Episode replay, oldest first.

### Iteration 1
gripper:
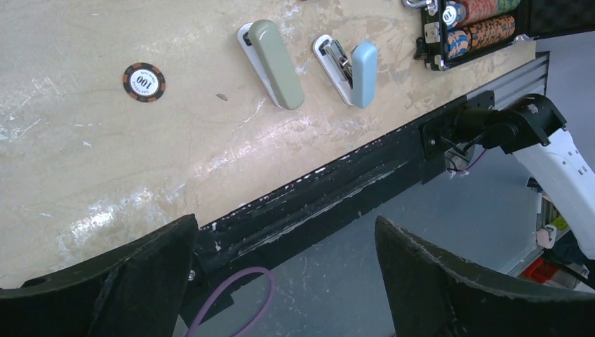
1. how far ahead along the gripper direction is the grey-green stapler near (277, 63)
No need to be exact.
9 in.

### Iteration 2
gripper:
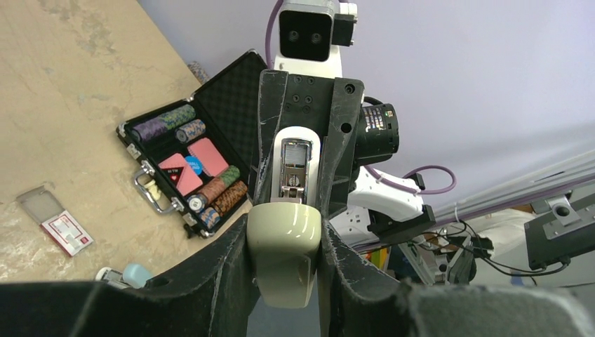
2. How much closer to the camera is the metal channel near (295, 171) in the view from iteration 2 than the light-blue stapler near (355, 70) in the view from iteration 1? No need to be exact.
7 in.

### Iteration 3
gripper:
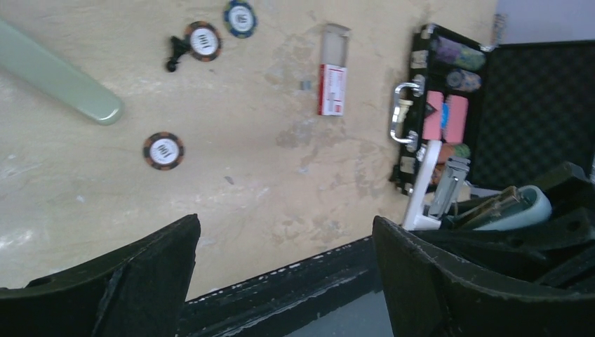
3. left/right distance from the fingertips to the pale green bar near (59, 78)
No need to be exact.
7 in left.

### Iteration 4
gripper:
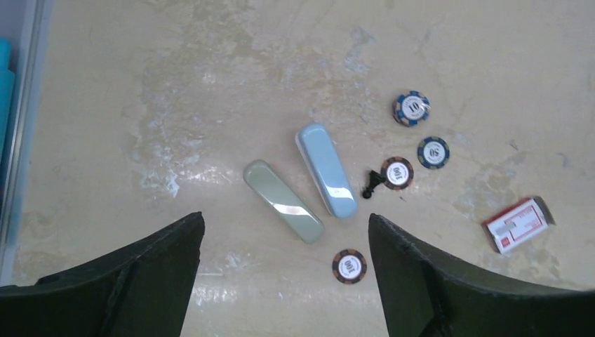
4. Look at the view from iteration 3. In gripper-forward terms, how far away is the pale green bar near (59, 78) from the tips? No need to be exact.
5 in.
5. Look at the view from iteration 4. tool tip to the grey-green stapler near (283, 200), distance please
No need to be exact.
6 in.
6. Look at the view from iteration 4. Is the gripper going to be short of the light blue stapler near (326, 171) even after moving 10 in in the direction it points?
Nope.
